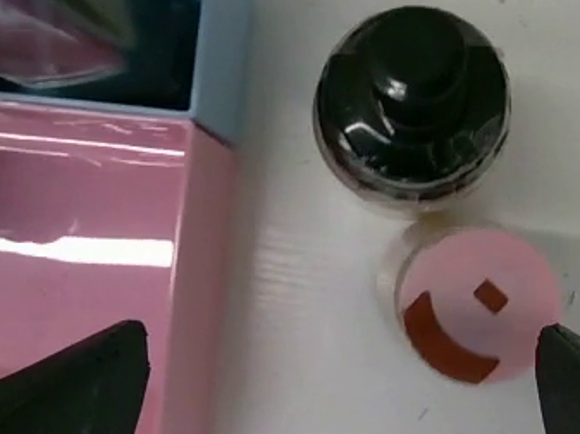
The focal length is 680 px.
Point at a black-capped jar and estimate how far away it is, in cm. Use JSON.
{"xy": [412, 97], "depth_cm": 17.0}
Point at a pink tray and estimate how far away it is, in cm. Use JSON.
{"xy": [102, 217], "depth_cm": 30.4}
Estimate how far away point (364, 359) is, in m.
0.304
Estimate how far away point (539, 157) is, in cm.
30.2
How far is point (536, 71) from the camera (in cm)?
30.2
